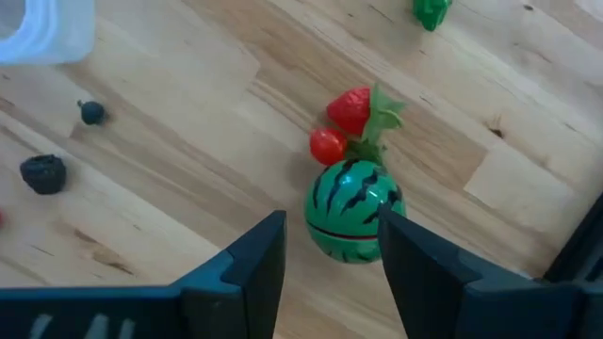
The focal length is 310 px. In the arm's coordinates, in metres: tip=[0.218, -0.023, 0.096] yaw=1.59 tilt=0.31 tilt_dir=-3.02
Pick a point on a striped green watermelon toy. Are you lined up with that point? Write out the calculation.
Striped green watermelon toy: at (353, 209)
Spot straight below the gripper: (329, 198)
Offset right in the image ~ 0.013 m
Offset up in the image ~ -0.005 m
Image right, in the arm's axes = (cos(yaw), sin(yaw)) = (cos(1.59), sin(1.59)) = (-0.019, 1.000)
Image up, in the arm's axes = (-sin(yaw), cos(yaw)) = (-1.000, -0.019)
Move = offset right * image right + offset up * image up = 0.013 * (-0.019, 1.000) + (-0.005) * (-1.000, -0.019) = (0.005, 0.013) m
Goal = tip + move = (0.218, -0.023) + (0.005, 0.013) = (0.223, -0.010) m
Distance to move = sqrt(0.005**2 + 0.013**2) = 0.014 m
Lined up (within 0.02 m)? 0.014 < 0.02, so yes
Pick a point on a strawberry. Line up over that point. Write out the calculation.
Strawberry: at (350, 108)
Spot straight below the gripper: (329, 198)
Offset right in the image ~ 0.014 m
Offset up in the image ~ 0.053 m
Image right, in the arm's axes = (cos(yaw), sin(yaw)) = (cos(1.59), sin(1.59)) = (-0.019, 1.000)
Image up, in the arm's axes = (-sin(yaw), cos(yaw)) = (-1.000, -0.019)
Move = offset right * image right + offset up * image up = 0.014 * (-0.019, 1.000) + 0.053 * (-1.000, -0.019) = (-0.053, 0.013) m
Goal = tip + move = (0.218, -0.023) + (-0.053, 0.013) = (0.165, -0.010) m
Distance to move = sqrt((-0.053)**2 + 0.013**2) = 0.055 m
Lined up before moving (within 0.02 m)? 0.055 >= 0.02, so no
